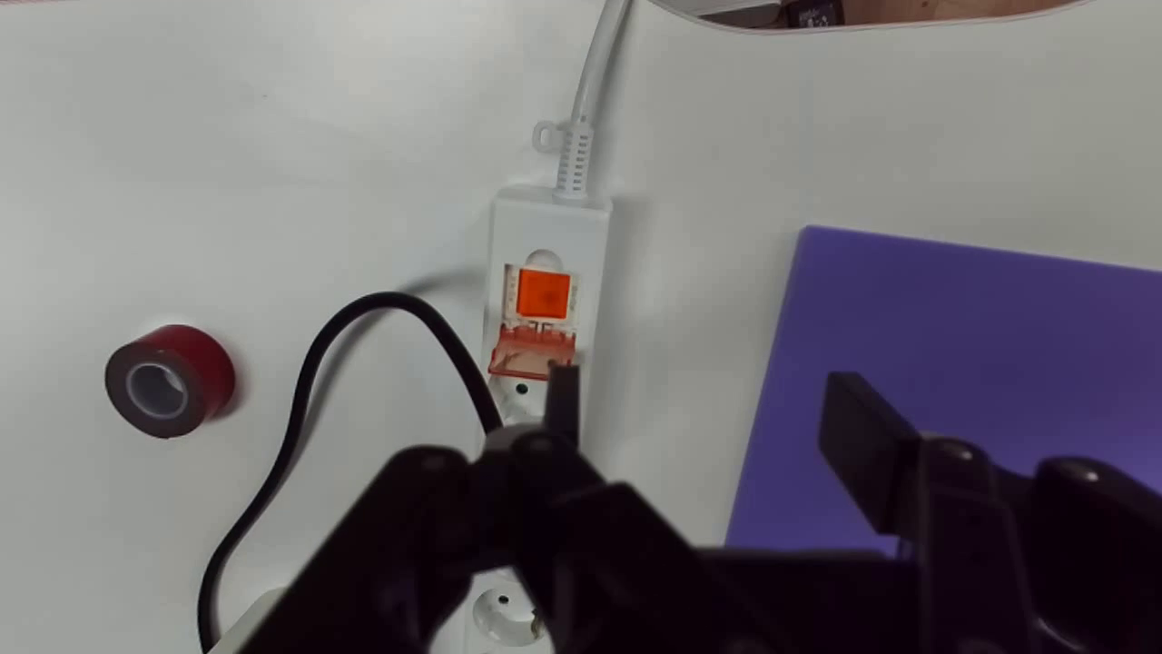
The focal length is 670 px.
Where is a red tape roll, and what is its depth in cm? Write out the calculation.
Position in the image: (167, 371)
Edges: (147, 334), (194, 428)
Apparent size = sqrt((194 - 147)**2 + (428 - 334)**2) = 105 px
Real size ~ 4.9 cm
Depth = focal length * real size / apparent size = 670 * 4.9 / 105 = 31.3 cm
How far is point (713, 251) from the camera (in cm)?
30.2
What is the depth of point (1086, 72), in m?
0.268
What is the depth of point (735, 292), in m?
0.308
